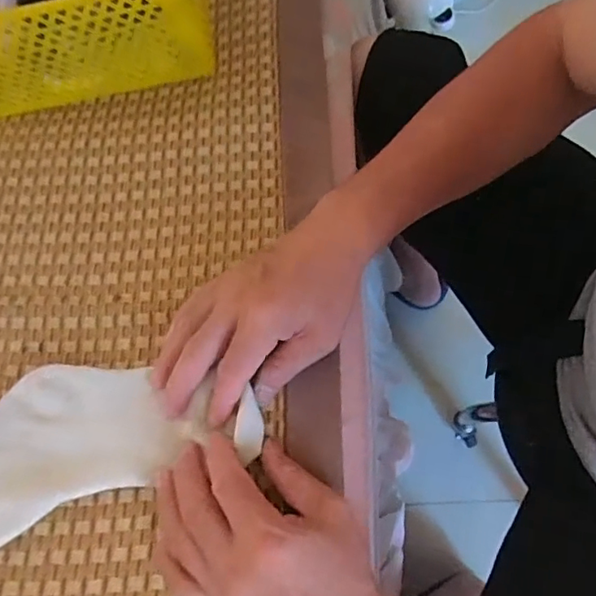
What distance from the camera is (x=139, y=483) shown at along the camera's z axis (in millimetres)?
410

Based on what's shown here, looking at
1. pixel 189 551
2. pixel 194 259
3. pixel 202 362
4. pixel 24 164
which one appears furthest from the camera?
pixel 24 164

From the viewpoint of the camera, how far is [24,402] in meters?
0.430

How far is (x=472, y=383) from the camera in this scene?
757mm

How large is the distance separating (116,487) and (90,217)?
224 millimetres

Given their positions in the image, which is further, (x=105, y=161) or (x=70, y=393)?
(x=105, y=161)

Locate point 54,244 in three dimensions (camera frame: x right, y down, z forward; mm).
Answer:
(-204, -49, 477)

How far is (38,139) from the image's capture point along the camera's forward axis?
0.509m

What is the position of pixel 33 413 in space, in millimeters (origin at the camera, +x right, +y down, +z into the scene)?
(-192, 82, 428)

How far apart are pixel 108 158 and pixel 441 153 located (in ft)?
0.971

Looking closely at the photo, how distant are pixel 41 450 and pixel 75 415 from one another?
0.031m

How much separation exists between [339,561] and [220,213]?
11.06 inches

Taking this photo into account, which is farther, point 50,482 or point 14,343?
point 14,343

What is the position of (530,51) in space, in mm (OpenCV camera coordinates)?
(172, -182, 361)

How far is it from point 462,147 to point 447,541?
2.293ft

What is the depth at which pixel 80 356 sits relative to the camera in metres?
0.448

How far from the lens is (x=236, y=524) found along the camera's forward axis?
0.338m

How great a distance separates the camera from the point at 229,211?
1.522ft

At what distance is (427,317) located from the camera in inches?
36.51

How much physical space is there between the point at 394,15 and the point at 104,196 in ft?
2.713

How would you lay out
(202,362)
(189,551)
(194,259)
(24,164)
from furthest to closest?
(24,164), (194,259), (202,362), (189,551)

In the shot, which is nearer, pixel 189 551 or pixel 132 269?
pixel 189 551

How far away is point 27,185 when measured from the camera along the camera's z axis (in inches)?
19.53
